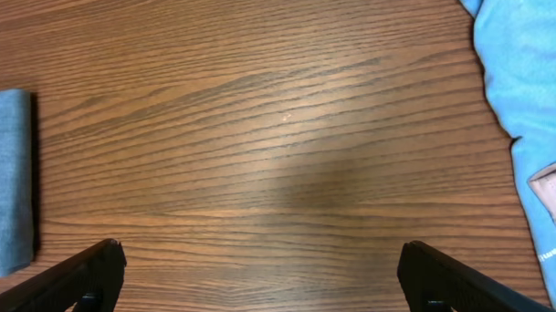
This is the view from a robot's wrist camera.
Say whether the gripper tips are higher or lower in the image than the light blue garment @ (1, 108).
Lower.
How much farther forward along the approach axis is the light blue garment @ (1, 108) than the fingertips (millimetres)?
201 millimetres.
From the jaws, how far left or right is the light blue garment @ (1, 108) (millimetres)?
Left: 254 millimetres.
